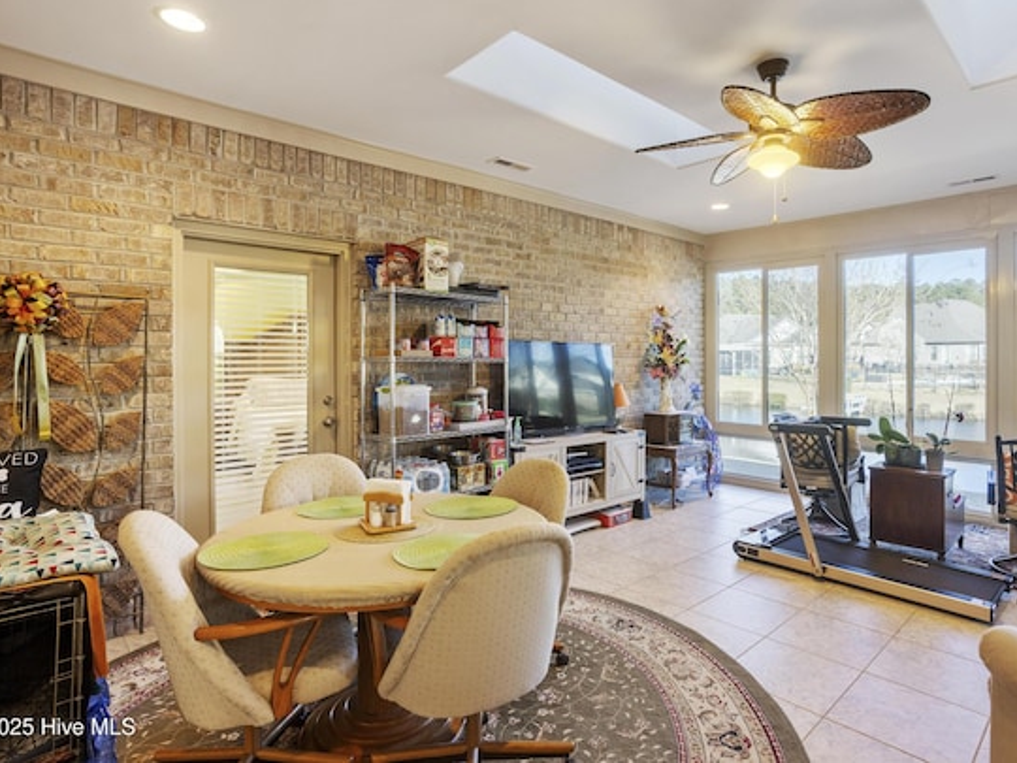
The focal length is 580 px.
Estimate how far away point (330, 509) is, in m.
2.405
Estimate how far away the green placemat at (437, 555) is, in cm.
188.2
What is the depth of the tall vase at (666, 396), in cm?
560.7
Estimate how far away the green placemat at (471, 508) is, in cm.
248.2
